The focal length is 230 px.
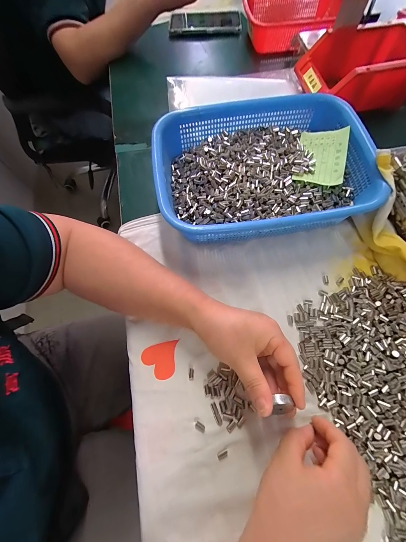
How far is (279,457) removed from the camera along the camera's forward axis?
20.5cm

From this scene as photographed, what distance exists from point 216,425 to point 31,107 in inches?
38.22

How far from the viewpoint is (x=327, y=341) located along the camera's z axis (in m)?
0.278

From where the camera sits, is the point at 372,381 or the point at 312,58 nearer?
the point at 372,381

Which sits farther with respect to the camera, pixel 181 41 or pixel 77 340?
pixel 181 41

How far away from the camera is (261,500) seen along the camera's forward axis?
0.187 meters

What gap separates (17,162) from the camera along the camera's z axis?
0.924 meters

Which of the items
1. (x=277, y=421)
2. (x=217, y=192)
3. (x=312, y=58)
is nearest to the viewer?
(x=277, y=421)

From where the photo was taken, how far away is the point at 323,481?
179mm

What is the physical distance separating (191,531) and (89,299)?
0.848ft

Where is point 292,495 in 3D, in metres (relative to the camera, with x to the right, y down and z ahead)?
(0.070, 0.177, 0.182)

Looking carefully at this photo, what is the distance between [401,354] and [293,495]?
0.615 ft

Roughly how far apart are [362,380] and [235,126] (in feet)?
1.255

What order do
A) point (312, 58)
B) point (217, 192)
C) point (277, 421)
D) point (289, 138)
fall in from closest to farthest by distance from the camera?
1. point (277, 421)
2. point (217, 192)
3. point (289, 138)
4. point (312, 58)

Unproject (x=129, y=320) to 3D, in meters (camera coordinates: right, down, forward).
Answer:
(-0.095, 0.063, 0.295)

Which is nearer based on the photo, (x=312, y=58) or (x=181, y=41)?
(x=312, y=58)

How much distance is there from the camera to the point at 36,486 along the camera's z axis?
0.698ft

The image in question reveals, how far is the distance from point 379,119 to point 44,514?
2.338 feet

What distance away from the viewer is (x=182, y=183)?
0.334 meters

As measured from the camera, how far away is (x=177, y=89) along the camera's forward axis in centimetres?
39.8

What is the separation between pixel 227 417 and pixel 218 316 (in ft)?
0.395

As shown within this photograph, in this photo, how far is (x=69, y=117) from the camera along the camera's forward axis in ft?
2.409

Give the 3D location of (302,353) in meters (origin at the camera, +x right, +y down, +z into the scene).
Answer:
(0.120, 0.100, 0.280)
